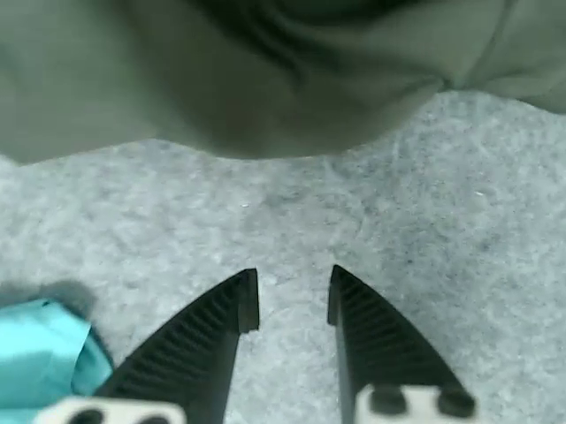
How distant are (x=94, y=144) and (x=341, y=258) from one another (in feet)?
0.422

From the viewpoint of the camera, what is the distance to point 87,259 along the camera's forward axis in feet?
0.668

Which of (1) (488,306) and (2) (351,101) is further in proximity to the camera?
(1) (488,306)

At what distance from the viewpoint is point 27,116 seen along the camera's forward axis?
17.1 cm

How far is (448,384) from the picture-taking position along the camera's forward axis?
80 mm

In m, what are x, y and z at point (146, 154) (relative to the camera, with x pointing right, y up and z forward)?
(-0.063, 0.027, 0.186)

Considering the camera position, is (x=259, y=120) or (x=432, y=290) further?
(x=432, y=290)

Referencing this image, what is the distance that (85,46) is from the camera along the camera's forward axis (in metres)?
0.157

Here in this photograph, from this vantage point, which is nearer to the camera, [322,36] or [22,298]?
[322,36]

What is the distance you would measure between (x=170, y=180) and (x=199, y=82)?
4.9 centimetres

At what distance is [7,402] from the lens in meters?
0.188

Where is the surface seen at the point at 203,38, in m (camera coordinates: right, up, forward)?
(-0.031, 0.070, 0.161)

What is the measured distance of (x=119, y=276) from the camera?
0.206 meters

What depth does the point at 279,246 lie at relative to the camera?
19.9cm

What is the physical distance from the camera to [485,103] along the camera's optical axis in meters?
0.174

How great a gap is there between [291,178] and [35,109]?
11.3 centimetres

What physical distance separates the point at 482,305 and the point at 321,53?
0.148 metres
